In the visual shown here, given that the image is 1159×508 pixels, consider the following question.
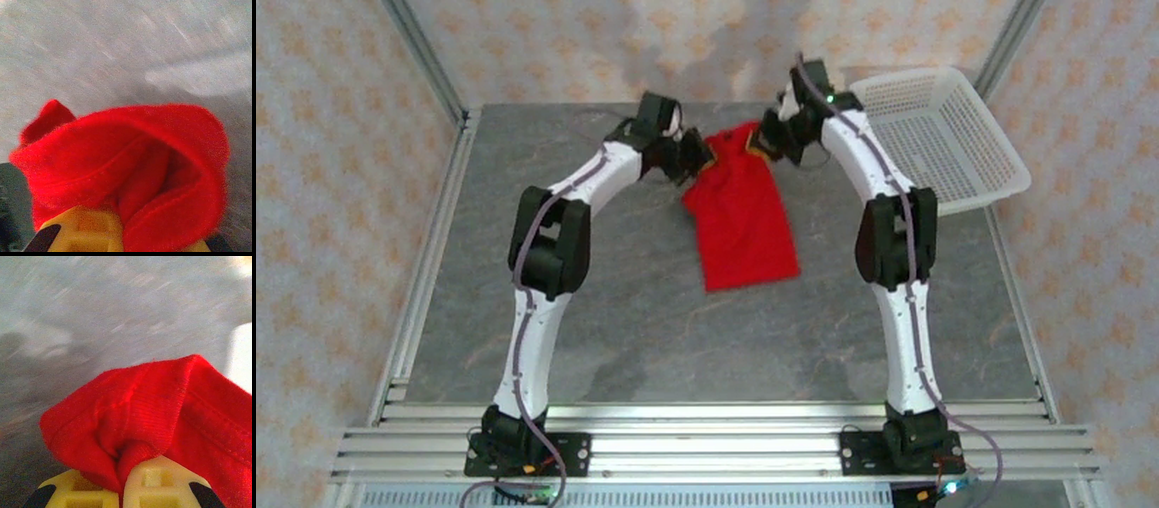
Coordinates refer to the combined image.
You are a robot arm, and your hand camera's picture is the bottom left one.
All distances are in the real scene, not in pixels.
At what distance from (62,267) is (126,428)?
3.90 inches

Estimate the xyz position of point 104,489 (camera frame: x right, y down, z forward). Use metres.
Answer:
(-0.007, 0.035, 0.067)

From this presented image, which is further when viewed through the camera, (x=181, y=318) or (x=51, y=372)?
(x=181, y=318)

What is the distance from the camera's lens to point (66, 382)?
0.442ft

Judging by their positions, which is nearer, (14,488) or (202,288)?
(14,488)

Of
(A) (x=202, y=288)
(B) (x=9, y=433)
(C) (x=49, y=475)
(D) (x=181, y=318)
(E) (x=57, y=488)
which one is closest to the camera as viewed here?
(E) (x=57, y=488)

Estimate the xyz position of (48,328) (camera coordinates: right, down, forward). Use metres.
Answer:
(-0.045, -0.031, 0.118)

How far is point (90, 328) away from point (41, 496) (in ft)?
0.351

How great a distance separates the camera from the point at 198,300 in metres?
0.254

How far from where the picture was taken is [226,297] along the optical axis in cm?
32.4

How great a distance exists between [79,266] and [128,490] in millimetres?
125

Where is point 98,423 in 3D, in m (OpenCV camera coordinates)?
(-0.011, 0.016, 0.080)

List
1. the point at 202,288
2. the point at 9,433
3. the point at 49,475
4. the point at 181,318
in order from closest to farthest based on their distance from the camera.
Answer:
1. the point at 9,433
2. the point at 49,475
3. the point at 181,318
4. the point at 202,288

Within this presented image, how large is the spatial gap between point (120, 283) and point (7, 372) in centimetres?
10.1

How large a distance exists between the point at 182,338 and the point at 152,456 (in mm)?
189

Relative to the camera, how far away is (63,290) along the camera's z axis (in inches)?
4.73

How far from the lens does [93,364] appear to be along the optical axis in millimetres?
149

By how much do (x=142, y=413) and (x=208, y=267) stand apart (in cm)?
25.3

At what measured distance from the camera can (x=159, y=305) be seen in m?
0.195

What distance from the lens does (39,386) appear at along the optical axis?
0.121 metres

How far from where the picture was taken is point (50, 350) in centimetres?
12.2

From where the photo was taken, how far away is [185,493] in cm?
6.1

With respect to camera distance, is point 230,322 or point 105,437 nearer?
point 105,437
